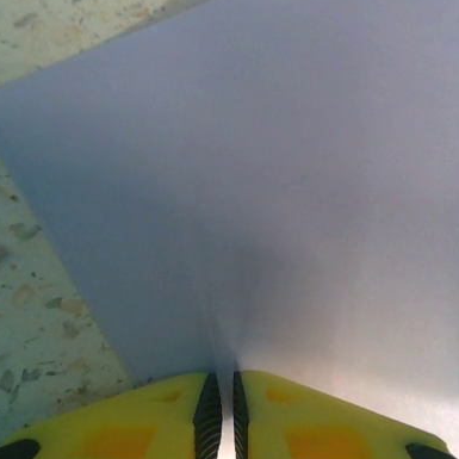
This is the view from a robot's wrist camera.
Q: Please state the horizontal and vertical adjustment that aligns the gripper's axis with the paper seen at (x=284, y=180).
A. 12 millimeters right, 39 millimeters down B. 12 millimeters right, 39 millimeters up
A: B
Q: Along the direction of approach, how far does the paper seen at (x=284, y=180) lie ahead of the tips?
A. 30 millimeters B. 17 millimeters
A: B
